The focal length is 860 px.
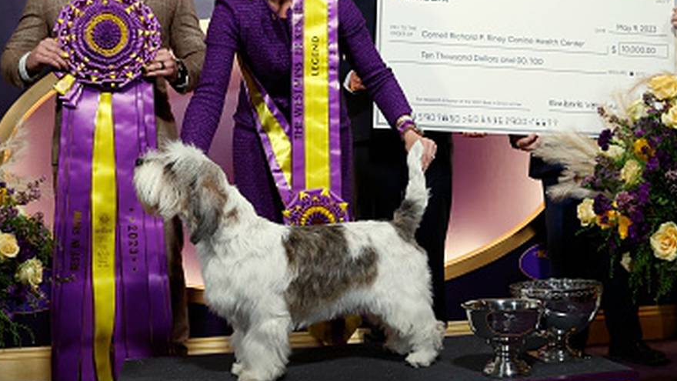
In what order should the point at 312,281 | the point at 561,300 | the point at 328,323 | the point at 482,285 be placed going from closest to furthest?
the point at 312,281 → the point at 561,300 → the point at 328,323 → the point at 482,285

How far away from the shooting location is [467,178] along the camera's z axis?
430 centimetres

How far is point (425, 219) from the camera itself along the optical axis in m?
3.14

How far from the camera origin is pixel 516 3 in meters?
3.35

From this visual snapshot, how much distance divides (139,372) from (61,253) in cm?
63

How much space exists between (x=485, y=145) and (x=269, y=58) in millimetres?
1949

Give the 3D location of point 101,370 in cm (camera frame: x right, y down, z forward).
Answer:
(-79, 60, 280)

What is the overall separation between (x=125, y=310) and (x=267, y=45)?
995mm

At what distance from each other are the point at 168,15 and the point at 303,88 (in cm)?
68

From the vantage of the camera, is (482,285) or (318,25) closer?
(318,25)

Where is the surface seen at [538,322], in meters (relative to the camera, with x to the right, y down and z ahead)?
(0.53, 0.35, 2.33)

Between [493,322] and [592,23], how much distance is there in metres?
1.59

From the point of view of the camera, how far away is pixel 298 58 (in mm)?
2655

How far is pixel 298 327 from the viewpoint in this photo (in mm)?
2231

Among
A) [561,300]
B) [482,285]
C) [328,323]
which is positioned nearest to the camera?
[561,300]

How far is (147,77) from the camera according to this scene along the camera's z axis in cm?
286

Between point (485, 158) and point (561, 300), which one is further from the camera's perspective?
point (485, 158)

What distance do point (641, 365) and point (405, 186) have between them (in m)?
1.33

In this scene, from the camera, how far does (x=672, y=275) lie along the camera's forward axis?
109 inches

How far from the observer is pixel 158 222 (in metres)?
2.85

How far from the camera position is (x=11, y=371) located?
3.59 meters

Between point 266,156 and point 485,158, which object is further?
point 485,158

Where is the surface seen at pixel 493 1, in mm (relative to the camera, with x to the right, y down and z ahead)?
(586, -717, 3316)
